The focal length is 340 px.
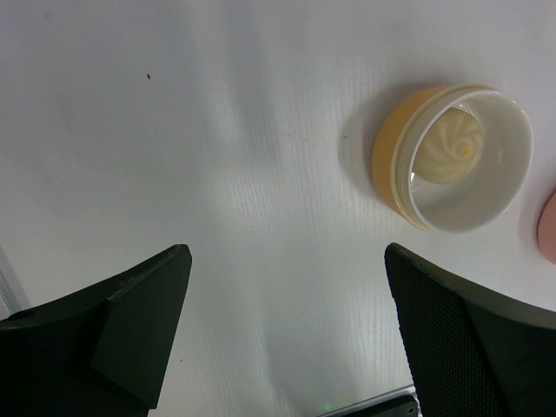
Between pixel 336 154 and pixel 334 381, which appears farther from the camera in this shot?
pixel 334 381

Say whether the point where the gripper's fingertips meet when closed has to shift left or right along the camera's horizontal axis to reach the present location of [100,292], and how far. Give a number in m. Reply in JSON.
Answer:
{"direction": "left", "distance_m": 0.051}

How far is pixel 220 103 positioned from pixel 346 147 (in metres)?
0.11

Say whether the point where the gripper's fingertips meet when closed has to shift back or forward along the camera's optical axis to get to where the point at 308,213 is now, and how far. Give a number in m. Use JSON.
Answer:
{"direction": "forward", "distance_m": 0.140}

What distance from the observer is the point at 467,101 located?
0.858 feet

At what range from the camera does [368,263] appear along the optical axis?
32.1 centimetres

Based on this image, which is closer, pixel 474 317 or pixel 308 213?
pixel 474 317

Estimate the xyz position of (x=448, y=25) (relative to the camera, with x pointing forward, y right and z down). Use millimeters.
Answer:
(264, 131, -144)

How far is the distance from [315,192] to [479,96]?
13.9 cm

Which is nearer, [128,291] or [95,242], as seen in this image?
[128,291]

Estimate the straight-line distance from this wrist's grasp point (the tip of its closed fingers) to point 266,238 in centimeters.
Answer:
13.9

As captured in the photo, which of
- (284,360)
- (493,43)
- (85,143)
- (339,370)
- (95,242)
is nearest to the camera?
(85,143)

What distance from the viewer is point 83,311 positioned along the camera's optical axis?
0.08 meters

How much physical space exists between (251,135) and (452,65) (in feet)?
0.57

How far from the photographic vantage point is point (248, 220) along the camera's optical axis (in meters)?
0.28

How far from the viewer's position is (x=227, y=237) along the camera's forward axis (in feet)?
0.91

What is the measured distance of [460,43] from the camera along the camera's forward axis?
271mm

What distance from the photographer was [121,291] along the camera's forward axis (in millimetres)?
93

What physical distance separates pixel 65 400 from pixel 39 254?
0.725 feet

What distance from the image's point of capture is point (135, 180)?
24.6cm

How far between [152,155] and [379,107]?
17.9cm

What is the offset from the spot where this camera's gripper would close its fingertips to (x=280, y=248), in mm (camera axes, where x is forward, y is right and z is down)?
(144, -3, 14)

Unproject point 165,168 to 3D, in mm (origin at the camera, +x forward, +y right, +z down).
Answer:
(249, -86, -30)

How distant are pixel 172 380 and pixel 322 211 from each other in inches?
8.24

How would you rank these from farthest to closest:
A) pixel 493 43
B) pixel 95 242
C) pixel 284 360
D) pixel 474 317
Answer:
pixel 284 360 > pixel 493 43 > pixel 95 242 > pixel 474 317

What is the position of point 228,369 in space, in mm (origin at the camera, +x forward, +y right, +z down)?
(324, -51, 154)

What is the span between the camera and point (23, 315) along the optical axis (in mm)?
76
